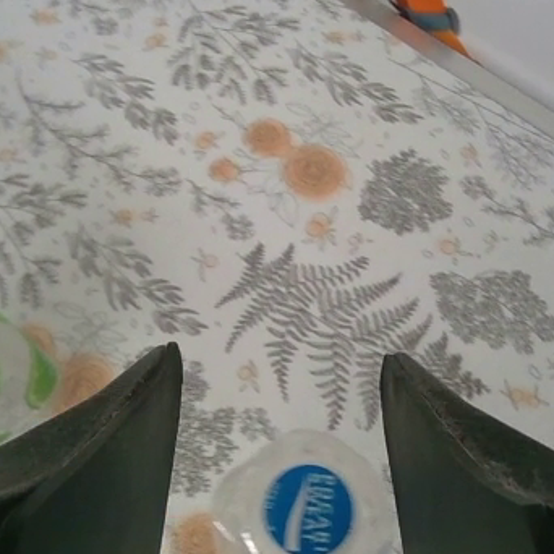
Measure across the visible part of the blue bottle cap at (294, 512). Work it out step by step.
Actual size ≈ 2.4 cm
Edge pixels: (264, 512), (352, 512)
Size in the image = 352 - 264 = 88 px
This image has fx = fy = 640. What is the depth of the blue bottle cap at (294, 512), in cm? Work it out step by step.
Distance from the camera = focal length * actual size / size in the image = 640 * 2.4 / 88 = 17.5 cm
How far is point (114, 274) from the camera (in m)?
0.382
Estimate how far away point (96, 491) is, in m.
0.083
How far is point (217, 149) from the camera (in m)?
0.419
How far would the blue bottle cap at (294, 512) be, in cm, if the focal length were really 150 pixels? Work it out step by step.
Distance from the camera = focal length * actual size / size in the image = 150 * 2.4 / 88 = 4.1 cm
